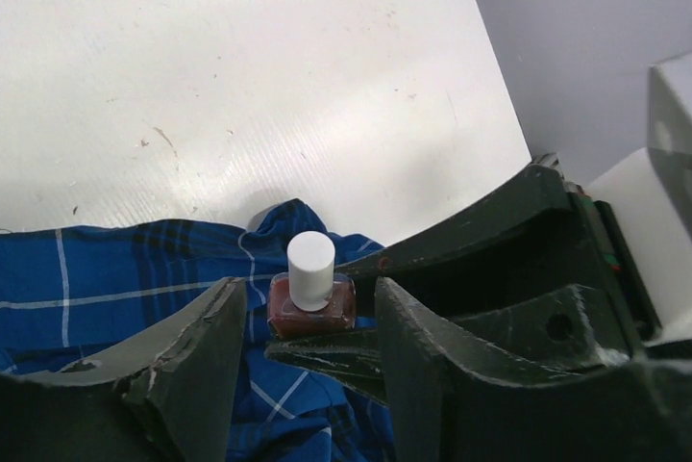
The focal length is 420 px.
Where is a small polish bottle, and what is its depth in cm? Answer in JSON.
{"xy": [312, 297], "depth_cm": 14.9}
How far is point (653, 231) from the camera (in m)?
0.13
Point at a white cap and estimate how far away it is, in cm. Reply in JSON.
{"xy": [309, 250], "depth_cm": 13.6}
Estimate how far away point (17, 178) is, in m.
0.26
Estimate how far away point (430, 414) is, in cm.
7.5
